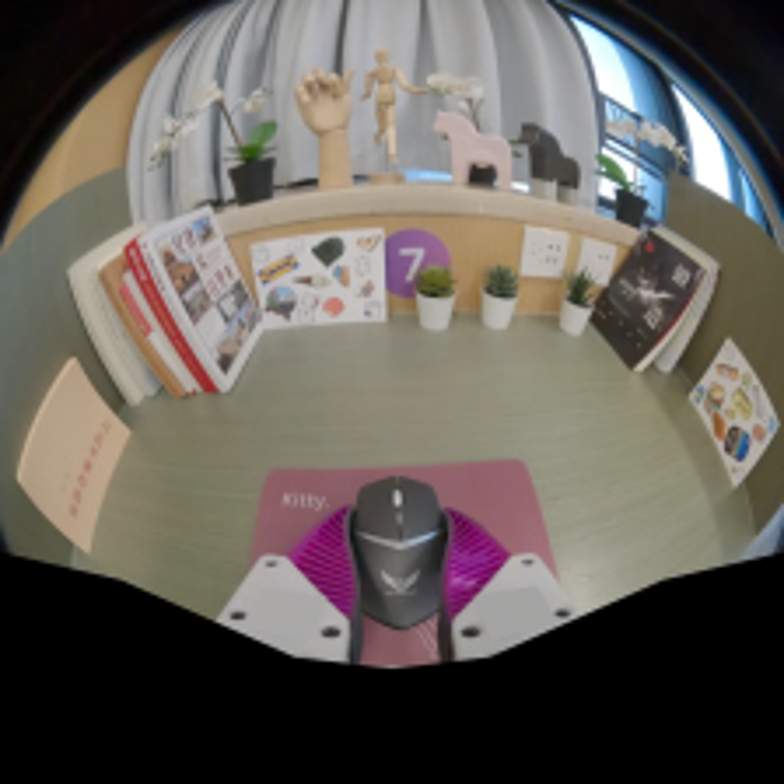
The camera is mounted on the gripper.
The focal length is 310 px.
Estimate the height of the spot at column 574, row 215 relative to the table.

It's 19.9 centimeters up.

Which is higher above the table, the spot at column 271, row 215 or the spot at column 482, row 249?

The spot at column 271, row 215 is higher.

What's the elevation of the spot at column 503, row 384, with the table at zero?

It's 0.0 centimeters up.

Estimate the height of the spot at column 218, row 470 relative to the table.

Its height is 0.0 centimeters.

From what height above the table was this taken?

The camera is at 25.6 centimeters.

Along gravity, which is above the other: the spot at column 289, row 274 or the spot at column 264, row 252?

It's the spot at column 264, row 252.

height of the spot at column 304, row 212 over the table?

Its height is 18.7 centimeters.

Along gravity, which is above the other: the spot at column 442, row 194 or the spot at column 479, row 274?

It's the spot at column 442, row 194.

